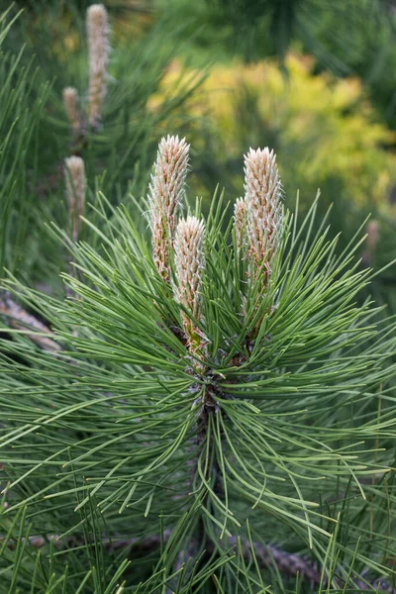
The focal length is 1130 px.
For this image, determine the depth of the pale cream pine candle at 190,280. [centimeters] Roughly 59.8 cm
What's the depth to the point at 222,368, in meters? Roughly 0.625 m
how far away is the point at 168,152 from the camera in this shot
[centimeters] Roughly 59.7 cm
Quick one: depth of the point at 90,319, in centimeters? Roughly 61.1 cm
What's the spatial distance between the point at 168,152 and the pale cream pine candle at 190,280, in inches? Roughly 2.7 in
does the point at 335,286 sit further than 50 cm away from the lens Yes
